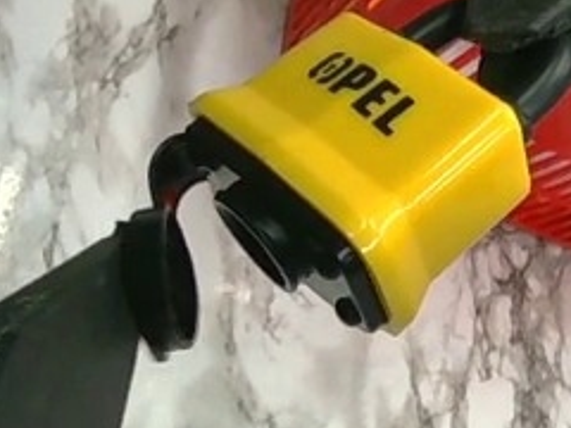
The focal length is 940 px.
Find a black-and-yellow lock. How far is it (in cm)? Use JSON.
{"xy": [360, 162], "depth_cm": 13.6}
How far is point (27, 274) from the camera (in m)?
0.443
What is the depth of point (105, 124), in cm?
50.2
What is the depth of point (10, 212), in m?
0.450
